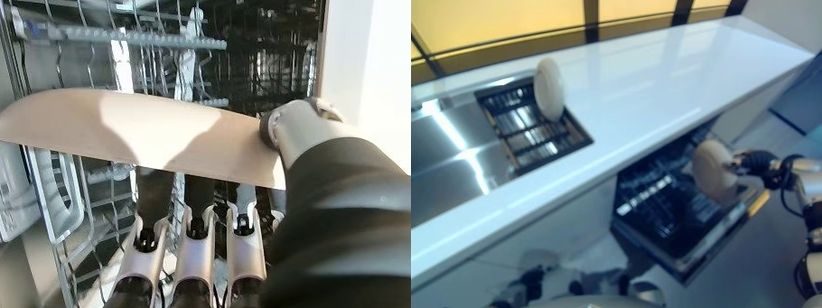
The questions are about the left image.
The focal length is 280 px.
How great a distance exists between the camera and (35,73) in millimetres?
321

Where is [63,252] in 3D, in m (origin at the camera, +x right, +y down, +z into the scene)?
(-0.194, 0.136, 0.387)

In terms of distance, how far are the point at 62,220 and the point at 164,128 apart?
1.059 ft

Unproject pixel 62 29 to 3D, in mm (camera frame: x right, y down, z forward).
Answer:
(-155, -136, 318)

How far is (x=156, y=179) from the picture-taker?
0.12m

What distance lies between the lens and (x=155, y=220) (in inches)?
4.89

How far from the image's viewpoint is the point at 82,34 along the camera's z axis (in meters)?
0.33

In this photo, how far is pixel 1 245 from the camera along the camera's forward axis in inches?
12.06

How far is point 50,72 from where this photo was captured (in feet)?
1.08

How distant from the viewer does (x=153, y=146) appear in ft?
0.39

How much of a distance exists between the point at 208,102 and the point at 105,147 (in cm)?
37.2

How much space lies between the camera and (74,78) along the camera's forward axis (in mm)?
347

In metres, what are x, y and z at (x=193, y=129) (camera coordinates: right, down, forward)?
(-0.005, -0.010, 0.120)

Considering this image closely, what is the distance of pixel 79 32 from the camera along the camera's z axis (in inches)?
12.89

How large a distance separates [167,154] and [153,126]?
0.045 ft

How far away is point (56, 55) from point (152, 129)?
275mm
